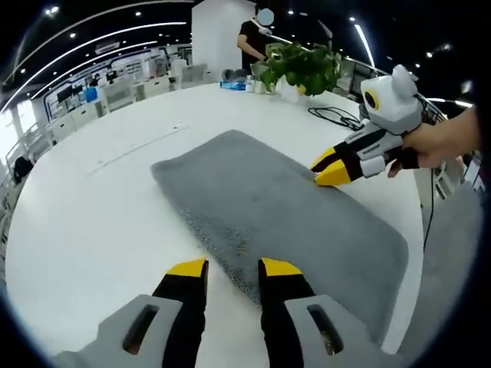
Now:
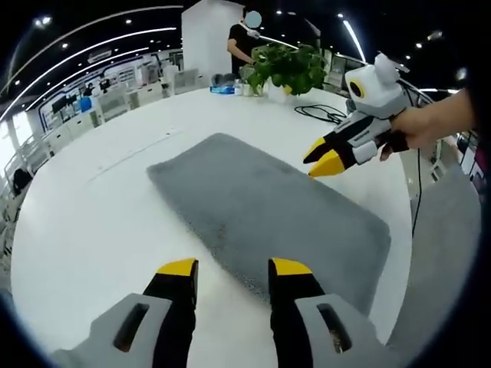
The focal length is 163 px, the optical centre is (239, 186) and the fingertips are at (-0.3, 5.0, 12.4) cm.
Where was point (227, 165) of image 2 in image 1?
[241, 167]
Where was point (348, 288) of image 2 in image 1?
[362, 304]
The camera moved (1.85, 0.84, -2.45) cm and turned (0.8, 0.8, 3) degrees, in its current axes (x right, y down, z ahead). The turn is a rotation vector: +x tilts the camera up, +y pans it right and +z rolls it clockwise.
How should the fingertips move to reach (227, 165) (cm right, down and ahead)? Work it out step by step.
In image 1: (241, 167)
Lens distortion: small
With the camera's turn undone = (241, 167) rotated by (-0.8, -0.8, -3) degrees = (238, 169)
Shift in x = 238 - 227 = 11 px
Pixels from centre = 238 - 239 = -1 px
Depth = (focal length * move right - pixels from centre * move ahead) / shift = (163 * 1.85 - (-1) * (-2.45)) / 11 = (301.55 - 2.45) / 11 = 299.1 / 11 = 27.2 cm
Right of the camera = (x - centre x) * depth / focal length = (227 - 239) * 27.2 / 163 = -2.0 cm
Down from the camera = (y - centre y) * depth / focal length = (165 - 186) * 27.2 / 163 = -3.5 cm
Offset = (right, down, depth) - fingertips = (-2.0, -3.5, 27.2) - (-0.3, 5.0, 12.4) = (-1.7, -8.5, 14.8) cm
If I closed now, would that point be between the fingertips? no
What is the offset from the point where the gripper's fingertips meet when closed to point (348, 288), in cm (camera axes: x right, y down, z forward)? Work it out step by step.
In image 1: (362, 304)
Lens distortion: too large to triangulate
Depth ≈ 11.7 cm
Right of the camera ≈ 11.6 cm
Down from the camera ≈ 10.9 cm
Offset = (right, down, depth) - fingertips = (11.6, 10.9, 11.7) - (-0.3, 5.0, 12.4) = (11.9, 5.9, -0.7) cm
If I closed now, would that point be between the fingertips? no
